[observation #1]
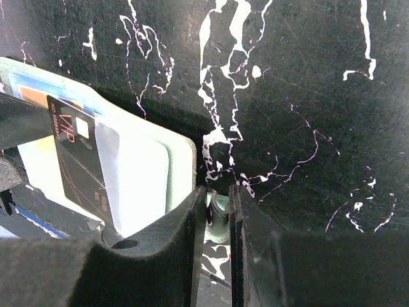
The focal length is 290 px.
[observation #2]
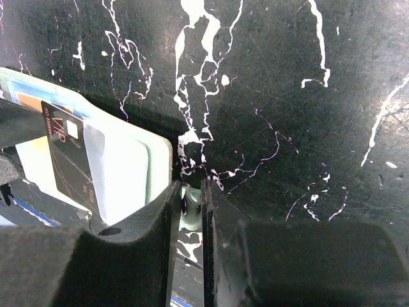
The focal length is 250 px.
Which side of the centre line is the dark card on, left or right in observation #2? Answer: Left.
